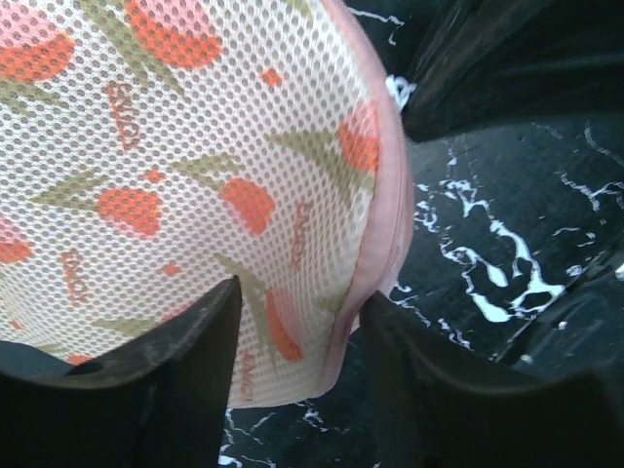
Q1. How far should I advance the hand so its fingertips are level with the laundry bag at pixel (151,146) (cm)?
A1. 3.5 centimetres

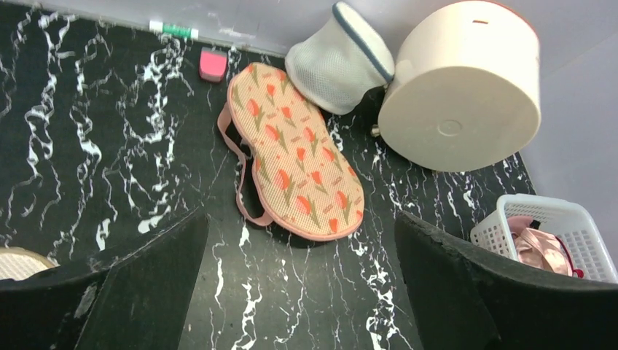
Q2. How far should I advance the hand so its fingertips are level with the laundry bag at pixel (339,63) (cm)?
A2. 37.8 centimetres

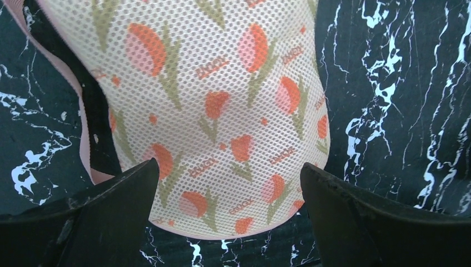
Q3. How far should I advance the hand so its fingertips are level with the pink strap at pixel (16,14) (cm)?
A3. 7.7 centimetres

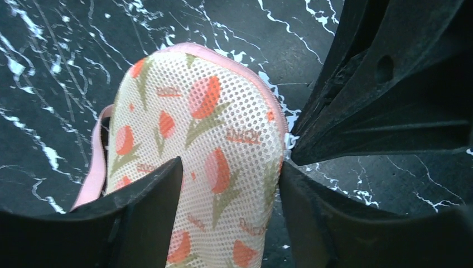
Q4. How far should I advance the hand so its fingertips are level with the bag at pixel (196,111) (cm)?
A4. 2.6 centimetres

